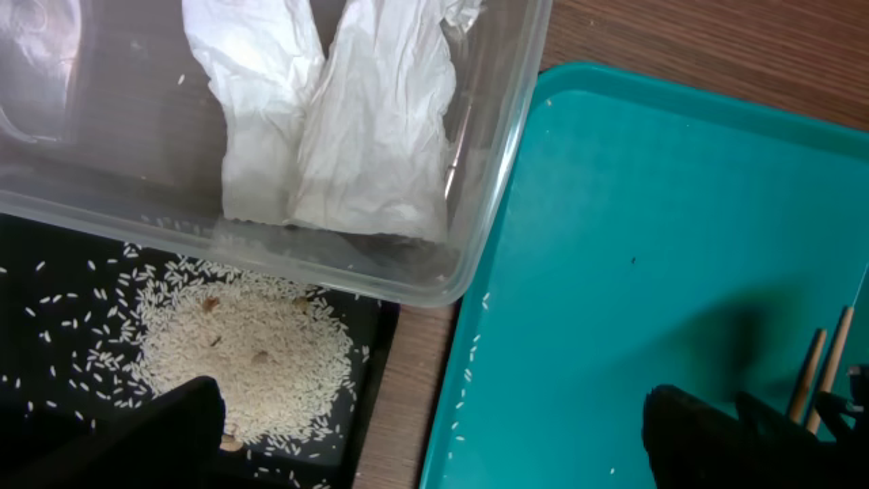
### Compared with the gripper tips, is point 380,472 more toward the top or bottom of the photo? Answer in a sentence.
Point 380,472 is nearer the bottom of the photo than the gripper tips.

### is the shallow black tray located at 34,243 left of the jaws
Yep.

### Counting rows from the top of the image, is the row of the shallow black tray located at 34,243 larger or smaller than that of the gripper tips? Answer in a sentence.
The row number is smaller for the shallow black tray located at 34,243.

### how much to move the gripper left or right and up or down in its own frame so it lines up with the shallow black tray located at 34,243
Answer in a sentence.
In the end effector's frame, pointing the fingers straight at the shallow black tray located at 34,243 calls for a shift of 10.0 inches left and 1.9 inches down.

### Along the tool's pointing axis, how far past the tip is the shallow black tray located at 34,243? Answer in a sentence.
The shallow black tray located at 34,243 lies ahead of the gripper tips, along the gripper axis, by 7.0 inches.

